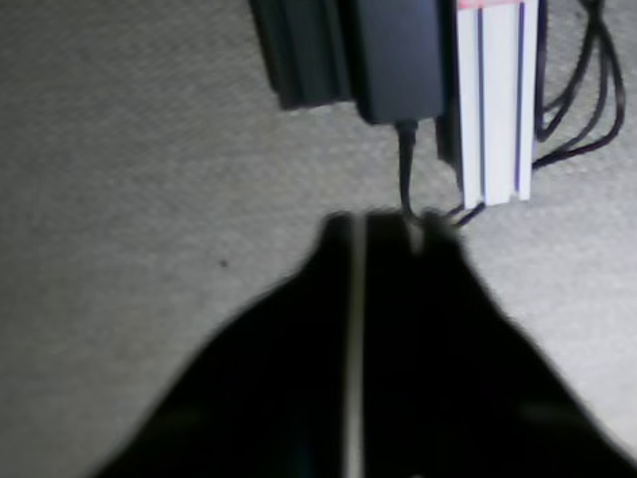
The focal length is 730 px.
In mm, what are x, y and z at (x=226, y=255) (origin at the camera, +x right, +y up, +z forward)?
(-94, -20, 781)

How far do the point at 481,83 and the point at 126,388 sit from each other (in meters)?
0.583

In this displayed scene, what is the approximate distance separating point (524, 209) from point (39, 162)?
468 mm

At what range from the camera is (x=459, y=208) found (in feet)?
2.417

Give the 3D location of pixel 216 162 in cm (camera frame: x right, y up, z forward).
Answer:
(-9.2, 6.8, 70.4)

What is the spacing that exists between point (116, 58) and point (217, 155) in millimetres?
118

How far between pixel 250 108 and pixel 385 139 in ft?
0.409

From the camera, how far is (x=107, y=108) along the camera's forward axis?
66.9 centimetres

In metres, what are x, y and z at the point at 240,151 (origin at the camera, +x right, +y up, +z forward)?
(-0.069, 0.078, 0.698)

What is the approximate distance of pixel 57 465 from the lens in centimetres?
102.4

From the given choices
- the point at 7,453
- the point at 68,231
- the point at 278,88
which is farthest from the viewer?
the point at 7,453

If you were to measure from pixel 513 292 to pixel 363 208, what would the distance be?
22.0 centimetres

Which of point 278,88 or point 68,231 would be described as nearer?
point 278,88

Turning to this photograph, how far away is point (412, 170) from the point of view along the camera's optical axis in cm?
71.1

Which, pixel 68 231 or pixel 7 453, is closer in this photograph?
pixel 68 231

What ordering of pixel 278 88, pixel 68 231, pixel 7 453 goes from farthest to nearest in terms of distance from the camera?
pixel 7 453 → pixel 68 231 → pixel 278 88

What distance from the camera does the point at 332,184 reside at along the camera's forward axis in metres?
0.723

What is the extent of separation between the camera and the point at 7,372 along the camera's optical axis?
0.893 metres

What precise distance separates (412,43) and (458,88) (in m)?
0.054

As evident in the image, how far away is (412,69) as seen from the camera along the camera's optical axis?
1.919ft

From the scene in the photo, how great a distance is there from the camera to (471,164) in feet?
2.105

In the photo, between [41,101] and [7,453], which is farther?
[7,453]

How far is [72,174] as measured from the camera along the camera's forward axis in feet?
2.338
